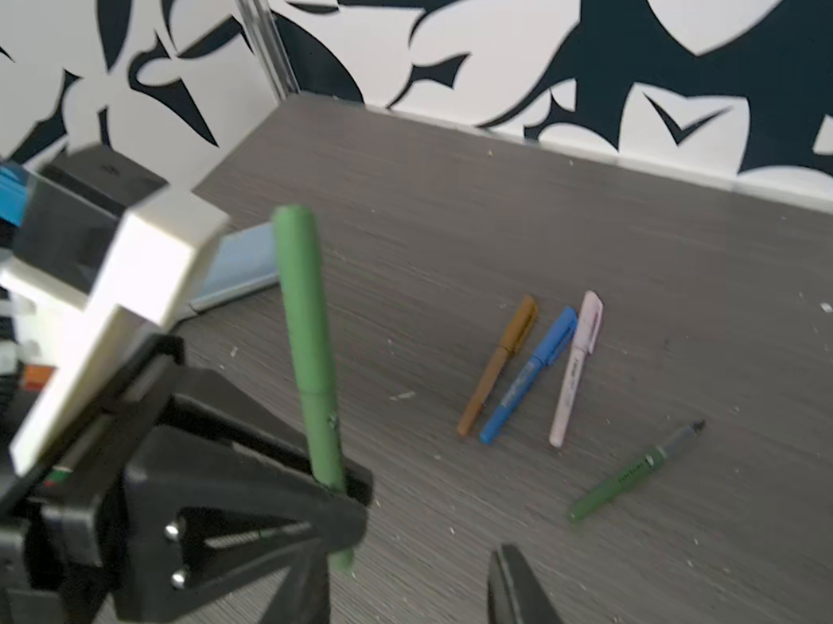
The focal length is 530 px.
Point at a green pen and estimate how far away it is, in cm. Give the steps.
Location: (660, 453)
Opposite edges: (569, 518), (703, 425)
Size in pixels = sqrt((703 - 569)^2 + (518 - 425)^2) = 163 px
Physical size: about 12.1 cm
Depth = focal length * physical size / size in pixels = 530 * 12.1 / 163 = 39.3 cm
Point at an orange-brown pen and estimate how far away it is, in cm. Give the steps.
Location: (522, 321)
Opposite edges: (459, 435), (535, 299)
Size in pixels = sqrt((535 - 459)^2 + (435 - 299)^2) = 156 px
Physical size: about 13.6 cm
Depth = focal length * physical size / size in pixels = 530 * 13.6 / 156 = 46.2 cm
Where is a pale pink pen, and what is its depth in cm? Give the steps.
Location: (591, 314)
Opposite edges: (555, 447), (596, 295)
Size in pixels = sqrt((596 - 555)^2 + (447 - 295)^2) = 157 px
Physical size: about 13.5 cm
Depth = focal length * physical size / size in pixels = 530 * 13.5 / 157 = 45.6 cm
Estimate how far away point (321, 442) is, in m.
0.179
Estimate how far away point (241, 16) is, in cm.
79.4
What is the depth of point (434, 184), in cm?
64.5
